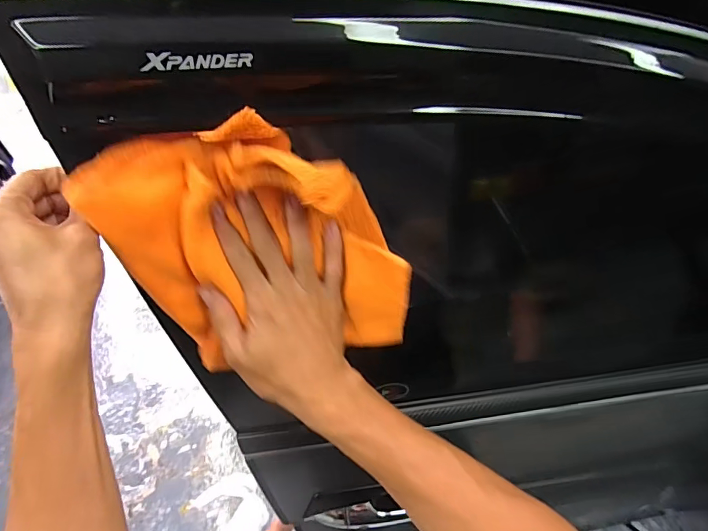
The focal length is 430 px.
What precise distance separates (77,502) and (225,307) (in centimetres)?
15.8

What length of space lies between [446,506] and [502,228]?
197.9 centimetres

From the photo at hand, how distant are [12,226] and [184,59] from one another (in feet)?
0.52

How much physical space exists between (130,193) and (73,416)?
0.15 meters

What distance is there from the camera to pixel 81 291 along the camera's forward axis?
0.944 feet

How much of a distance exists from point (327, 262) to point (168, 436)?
5.749 ft

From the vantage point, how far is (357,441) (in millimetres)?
349

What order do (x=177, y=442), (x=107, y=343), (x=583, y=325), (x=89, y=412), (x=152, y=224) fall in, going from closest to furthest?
(x=89, y=412)
(x=152, y=224)
(x=177, y=442)
(x=107, y=343)
(x=583, y=325)

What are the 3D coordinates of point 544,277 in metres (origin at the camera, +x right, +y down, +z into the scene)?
(1.142, 0.070, 2.582)

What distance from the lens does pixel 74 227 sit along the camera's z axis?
0.994 ft

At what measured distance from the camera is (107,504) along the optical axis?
0.908ft

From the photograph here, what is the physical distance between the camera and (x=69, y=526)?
0.26 m

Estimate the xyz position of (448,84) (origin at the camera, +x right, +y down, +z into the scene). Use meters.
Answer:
(0.285, -0.546, 1.287)

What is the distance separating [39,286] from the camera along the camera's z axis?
277 millimetres

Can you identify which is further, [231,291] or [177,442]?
[177,442]

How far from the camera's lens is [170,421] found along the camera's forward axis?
1871 millimetres

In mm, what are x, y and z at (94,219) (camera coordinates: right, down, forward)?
(-183, -33, 304)

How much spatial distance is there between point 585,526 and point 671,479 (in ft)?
1.15

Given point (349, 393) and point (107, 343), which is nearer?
point (349, 393)

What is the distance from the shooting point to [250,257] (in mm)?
361

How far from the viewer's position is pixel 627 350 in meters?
2.22

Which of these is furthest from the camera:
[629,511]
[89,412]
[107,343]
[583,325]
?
[583,325]

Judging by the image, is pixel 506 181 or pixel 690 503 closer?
pixel 690 503
